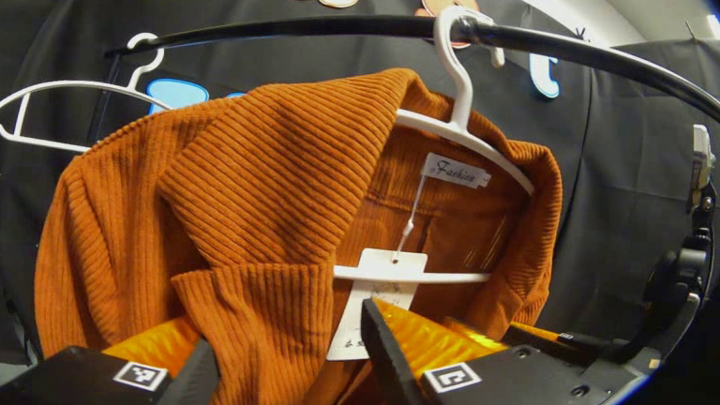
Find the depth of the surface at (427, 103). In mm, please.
149
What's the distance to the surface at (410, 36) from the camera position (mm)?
166
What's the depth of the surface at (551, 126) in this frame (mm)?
785
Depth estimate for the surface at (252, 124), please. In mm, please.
105
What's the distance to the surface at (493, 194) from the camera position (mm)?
191
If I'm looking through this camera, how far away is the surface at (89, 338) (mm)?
94
